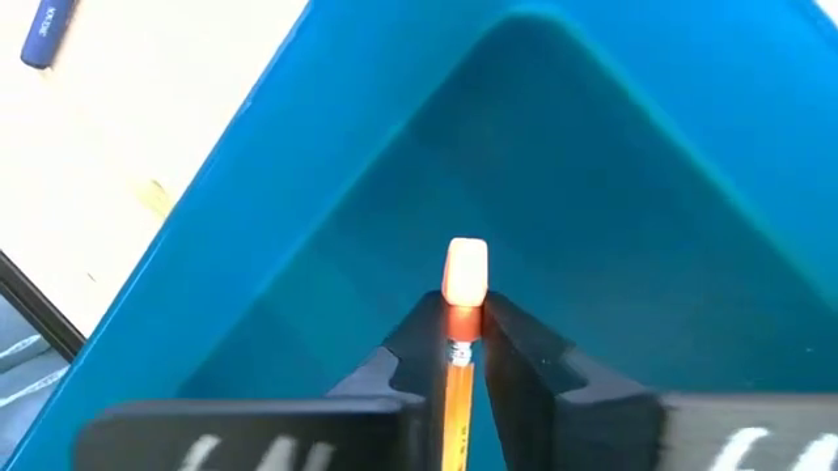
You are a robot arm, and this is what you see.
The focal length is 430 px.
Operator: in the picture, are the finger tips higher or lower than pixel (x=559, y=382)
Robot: Higher.
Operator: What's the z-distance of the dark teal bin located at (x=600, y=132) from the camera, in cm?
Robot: 11.6cm.
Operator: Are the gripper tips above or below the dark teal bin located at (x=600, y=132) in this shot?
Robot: Below.
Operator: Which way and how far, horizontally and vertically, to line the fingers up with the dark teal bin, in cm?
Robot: Right 3.7cm; up 4.2cm.
